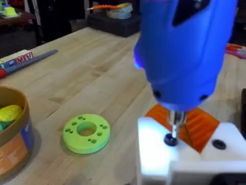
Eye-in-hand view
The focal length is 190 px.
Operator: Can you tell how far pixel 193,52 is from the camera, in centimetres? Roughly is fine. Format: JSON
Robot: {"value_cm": 8}
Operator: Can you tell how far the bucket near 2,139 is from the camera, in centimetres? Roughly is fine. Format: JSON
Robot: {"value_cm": 25}
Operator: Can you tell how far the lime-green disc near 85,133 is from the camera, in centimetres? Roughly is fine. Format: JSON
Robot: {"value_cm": 37}
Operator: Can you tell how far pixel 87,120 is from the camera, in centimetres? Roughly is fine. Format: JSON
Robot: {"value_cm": 38}
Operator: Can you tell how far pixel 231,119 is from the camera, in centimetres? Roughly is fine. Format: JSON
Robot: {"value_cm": 42}
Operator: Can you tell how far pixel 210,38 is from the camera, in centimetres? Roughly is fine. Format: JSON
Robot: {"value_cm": 8}
